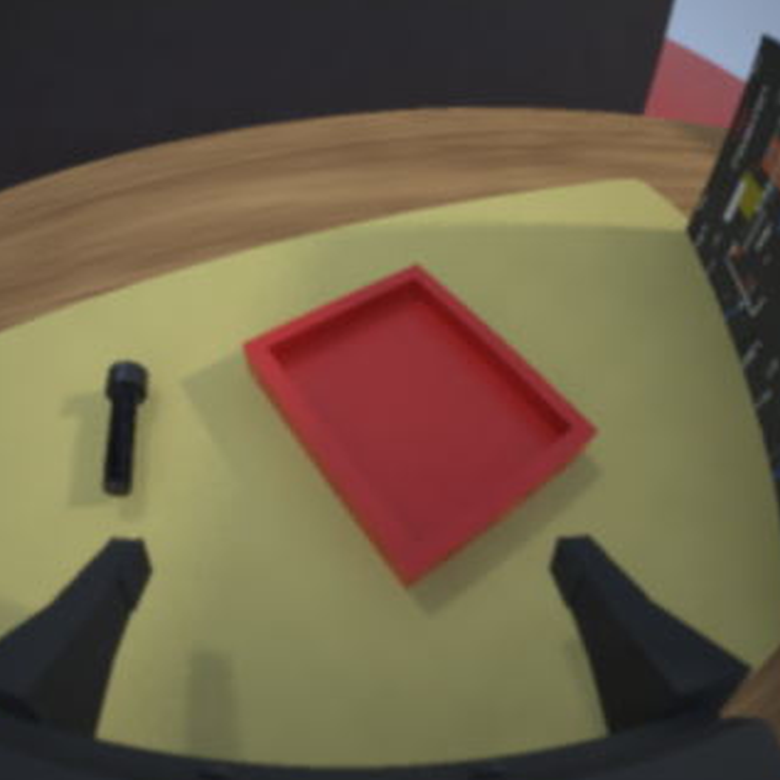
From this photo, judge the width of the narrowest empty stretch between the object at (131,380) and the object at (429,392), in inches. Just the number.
1.4

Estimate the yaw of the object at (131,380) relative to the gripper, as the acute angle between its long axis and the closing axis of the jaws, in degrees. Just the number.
81

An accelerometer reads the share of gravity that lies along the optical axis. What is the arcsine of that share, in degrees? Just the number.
54

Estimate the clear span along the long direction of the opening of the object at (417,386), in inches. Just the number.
3.2

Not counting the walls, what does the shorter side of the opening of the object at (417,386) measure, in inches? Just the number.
2.5

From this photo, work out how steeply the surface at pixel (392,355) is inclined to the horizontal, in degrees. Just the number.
0

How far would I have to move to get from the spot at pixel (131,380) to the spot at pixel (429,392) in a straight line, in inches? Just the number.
3.9

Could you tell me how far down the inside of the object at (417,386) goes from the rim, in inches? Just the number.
0.3

